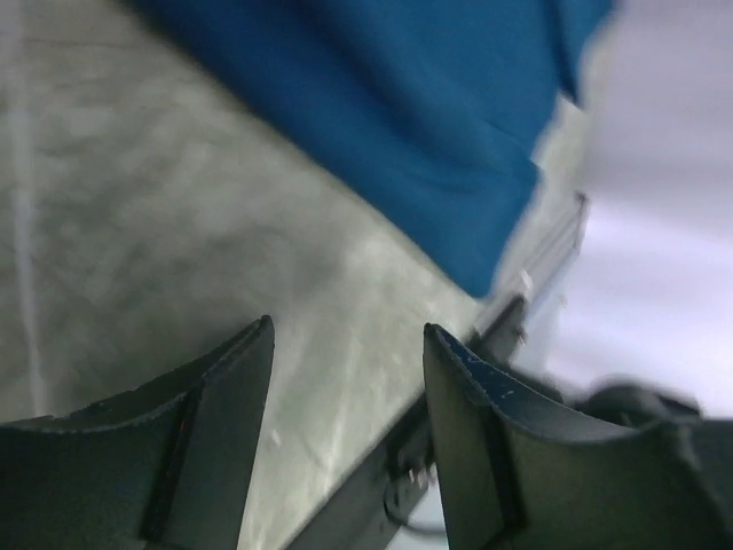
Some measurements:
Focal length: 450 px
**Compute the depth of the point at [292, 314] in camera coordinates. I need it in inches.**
Approx. 6.4 inches

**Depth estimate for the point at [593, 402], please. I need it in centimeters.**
Approx. 29.3 centimeters

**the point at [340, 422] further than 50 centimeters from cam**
No

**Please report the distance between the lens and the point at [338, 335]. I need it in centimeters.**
Approx. 19.0 centimeters

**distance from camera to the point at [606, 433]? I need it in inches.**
Approx. 2.2 inches

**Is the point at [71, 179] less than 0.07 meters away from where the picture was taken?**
No

